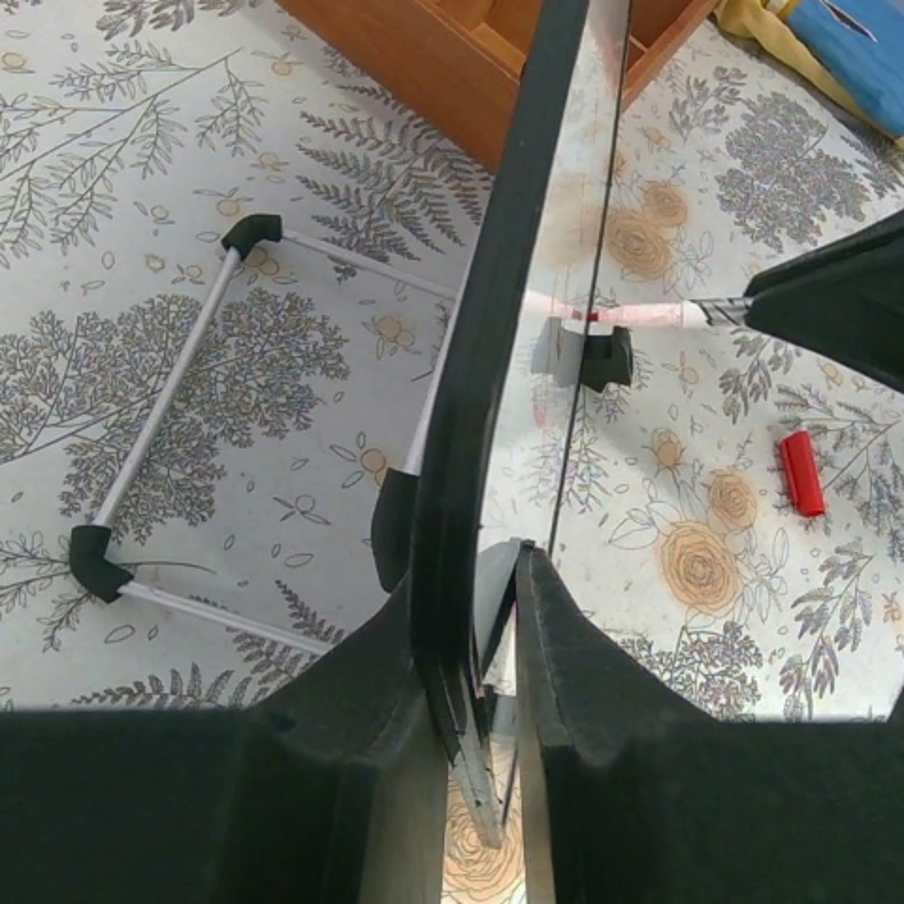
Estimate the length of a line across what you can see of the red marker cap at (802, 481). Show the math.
Actual span ~ 3.9 cm
Endpoints: (792, 435), (810, 516)
Span in the image = sqrt((810 - 792)**2 + (516 - 435)**2) = 83 px
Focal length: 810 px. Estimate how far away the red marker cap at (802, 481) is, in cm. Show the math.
Distance = focal length * actual span / span in the image = 810 * 3.9 / 83 = 38.1 cm
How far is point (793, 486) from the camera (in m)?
0.381
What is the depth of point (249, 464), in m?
0.280
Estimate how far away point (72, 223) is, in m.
0.289
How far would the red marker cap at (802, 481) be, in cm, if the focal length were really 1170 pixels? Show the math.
Distance = focal length * actual span / span in the image = 1170 * 3.9 / 83 = 55.0 cm
